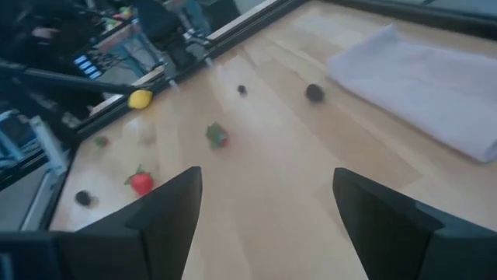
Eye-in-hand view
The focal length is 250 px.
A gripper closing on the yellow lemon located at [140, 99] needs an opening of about 5.4 centimetres.
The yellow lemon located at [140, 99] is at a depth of 62.0 centimetres.
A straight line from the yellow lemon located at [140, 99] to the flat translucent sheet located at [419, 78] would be 56.8 centimetres long.
